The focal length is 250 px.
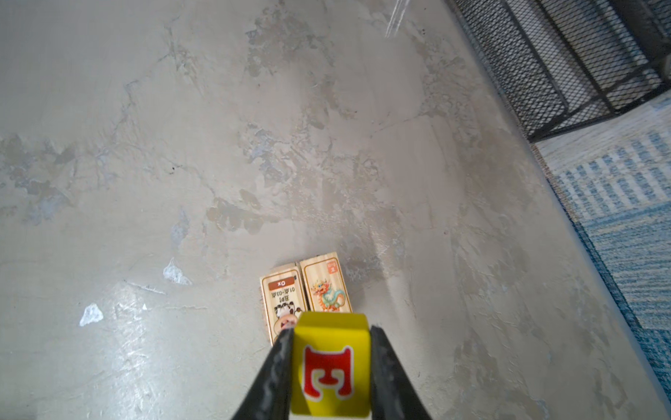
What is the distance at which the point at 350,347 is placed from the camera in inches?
3.39

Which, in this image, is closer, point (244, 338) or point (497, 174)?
point (244, 338)

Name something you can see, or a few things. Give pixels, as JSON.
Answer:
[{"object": "lettered yellow block", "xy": [331, 370]}]

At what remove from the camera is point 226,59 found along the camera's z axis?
31.4cm

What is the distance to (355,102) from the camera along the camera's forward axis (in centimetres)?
32.8

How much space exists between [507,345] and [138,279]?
0.376 m

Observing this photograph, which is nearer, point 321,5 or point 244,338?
point 244,338

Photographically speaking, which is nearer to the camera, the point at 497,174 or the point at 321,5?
the point at 497,174

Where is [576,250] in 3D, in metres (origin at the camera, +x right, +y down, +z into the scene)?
(0.304, 0.048, 0.322)

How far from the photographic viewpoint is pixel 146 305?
22.5 centimetres

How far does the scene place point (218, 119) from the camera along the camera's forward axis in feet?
0.946

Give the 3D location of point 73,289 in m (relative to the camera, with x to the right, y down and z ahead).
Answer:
(-0.235, 0.066, 0.218)

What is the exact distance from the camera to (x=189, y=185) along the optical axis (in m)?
0.261

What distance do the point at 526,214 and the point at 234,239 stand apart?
1.166 feet

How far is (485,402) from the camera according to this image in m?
0.251

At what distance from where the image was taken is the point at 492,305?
0.281 m

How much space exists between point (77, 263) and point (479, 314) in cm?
40.1

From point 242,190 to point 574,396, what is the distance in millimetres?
405
